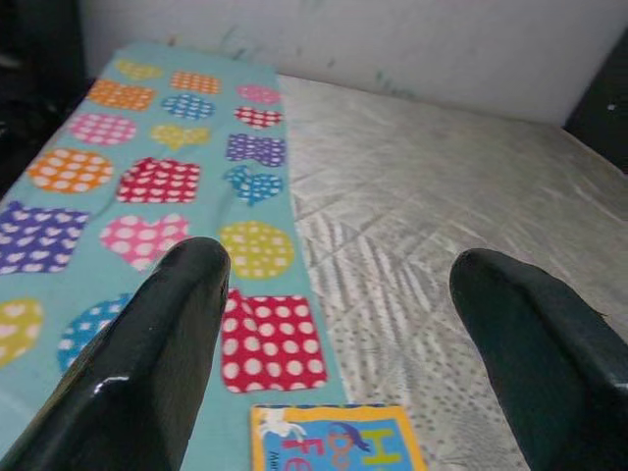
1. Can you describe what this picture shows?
Two dark gripper fingers reach over a surface partly covered by a light blue sheet with colorful polka-dot shapes, with a blue and yellow item with colorful letters lying between them.
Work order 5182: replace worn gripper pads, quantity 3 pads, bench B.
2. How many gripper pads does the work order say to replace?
The work order says to replace 3 pads.
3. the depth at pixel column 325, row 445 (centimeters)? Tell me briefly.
42.2 centimetres or so.
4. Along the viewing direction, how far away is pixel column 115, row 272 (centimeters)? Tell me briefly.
Roughly 54.0 centimetres.
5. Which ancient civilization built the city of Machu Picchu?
The Inca built Machu Picchu.
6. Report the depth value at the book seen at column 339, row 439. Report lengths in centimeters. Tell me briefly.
Close to 43.2 centimetres.
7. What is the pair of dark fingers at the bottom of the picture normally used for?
Gripping and picking up objects
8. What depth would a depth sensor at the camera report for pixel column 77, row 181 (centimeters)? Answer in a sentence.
That's 66.6 centimetres.
